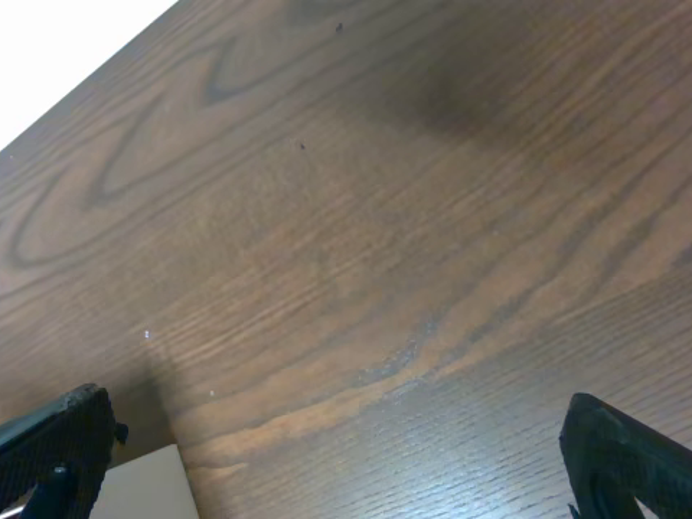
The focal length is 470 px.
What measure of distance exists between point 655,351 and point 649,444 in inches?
8.12

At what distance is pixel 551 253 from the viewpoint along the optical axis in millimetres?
264

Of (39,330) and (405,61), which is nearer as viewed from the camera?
(405,61)

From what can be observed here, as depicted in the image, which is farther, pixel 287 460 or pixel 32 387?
pixel 32 387

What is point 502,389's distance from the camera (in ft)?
0.872

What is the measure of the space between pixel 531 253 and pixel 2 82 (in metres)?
0.418

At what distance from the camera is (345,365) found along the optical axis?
11.72 inches

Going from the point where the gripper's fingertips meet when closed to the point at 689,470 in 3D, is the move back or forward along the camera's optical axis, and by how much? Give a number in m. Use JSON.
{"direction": "back", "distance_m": 0.030}

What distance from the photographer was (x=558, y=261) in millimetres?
262

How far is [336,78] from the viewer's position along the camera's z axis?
1.042 ft

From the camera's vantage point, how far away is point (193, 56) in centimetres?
36.0

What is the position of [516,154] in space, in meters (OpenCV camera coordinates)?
(0.099, -0.061, 0.274)

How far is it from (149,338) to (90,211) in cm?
12.3

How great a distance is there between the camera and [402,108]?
0.985ft

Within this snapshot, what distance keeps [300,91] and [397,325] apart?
0.174 meters

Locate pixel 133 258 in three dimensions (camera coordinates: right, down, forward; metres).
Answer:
(-0.168, -0.001, 0.363)

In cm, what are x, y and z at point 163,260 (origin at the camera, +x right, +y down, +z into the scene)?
(-14.0, 0.0, 35.3)

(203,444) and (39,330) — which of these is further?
(39,330)

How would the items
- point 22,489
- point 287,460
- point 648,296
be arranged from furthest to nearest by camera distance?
point 287,460 → point 648,296 → point 22,489

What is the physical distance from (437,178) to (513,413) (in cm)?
14.3

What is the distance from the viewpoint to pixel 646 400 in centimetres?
24.3

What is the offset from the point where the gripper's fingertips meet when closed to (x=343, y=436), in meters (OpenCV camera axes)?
(0.002, 0.076, 0.199)

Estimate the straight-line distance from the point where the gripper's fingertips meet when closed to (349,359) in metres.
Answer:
0.205

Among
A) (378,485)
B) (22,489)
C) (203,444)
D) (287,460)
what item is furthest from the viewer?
(203,444)

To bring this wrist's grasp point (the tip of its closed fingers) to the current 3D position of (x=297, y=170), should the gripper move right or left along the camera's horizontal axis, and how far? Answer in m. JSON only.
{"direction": "left", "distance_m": 0.030}

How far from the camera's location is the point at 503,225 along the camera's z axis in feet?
0.897

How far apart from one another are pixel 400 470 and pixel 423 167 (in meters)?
0.184
